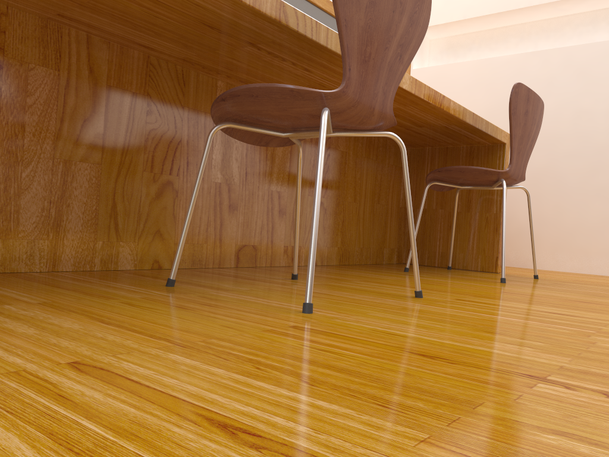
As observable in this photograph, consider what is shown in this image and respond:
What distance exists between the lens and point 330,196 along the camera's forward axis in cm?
203

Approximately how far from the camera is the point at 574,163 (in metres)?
2.79

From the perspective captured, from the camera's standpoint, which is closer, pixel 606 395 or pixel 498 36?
pixel 606 395

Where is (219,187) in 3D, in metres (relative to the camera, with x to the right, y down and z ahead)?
(-0.26, -0.12, 1.58)

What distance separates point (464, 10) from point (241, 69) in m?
2.28

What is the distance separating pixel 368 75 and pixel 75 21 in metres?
0.66

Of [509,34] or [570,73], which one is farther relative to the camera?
[509,34]

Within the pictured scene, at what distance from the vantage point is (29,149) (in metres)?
1.15

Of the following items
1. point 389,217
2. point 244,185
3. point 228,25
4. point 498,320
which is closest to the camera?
point 498,320

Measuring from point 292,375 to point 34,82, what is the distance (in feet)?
3.23

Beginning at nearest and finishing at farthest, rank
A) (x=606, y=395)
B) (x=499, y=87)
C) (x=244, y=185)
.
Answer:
(x=606, y=395) → (x=244, y=185) → (x=499, y=87)

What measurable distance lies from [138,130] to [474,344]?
101cm

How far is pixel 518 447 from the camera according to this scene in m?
0.35

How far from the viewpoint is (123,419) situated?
0.36m

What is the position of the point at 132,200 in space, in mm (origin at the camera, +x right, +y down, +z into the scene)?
(-441, -73, 1354)

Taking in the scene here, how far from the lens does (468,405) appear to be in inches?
17.1

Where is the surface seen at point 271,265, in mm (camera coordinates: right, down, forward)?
(-112, 124, 1788)

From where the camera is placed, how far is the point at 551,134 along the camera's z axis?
2.87m

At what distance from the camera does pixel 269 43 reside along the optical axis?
4.00 feet

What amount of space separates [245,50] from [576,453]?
3.75 ft

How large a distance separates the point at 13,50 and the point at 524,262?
2.64m

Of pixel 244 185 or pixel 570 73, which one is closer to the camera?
pixel 244 185

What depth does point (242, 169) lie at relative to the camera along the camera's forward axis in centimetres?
166
